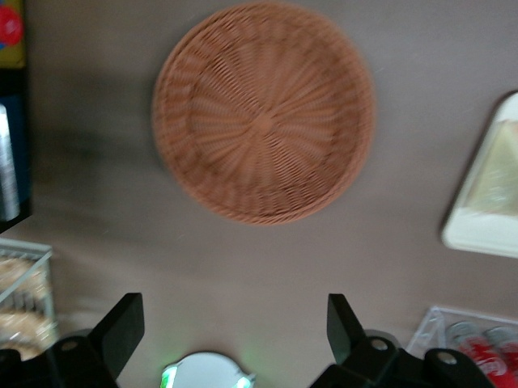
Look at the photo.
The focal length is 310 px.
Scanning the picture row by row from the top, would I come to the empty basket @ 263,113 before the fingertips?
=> Yes.
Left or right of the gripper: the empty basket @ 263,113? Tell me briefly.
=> Easy: right.
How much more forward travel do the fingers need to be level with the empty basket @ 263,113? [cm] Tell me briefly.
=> Around 31.6 centimetres to go.
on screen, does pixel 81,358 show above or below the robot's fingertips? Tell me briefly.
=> In the picture, pixel 81,358 is below the robot's fingertips.
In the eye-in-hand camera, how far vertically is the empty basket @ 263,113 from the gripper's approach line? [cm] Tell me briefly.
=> Around 12.4 centimetres up, I think.
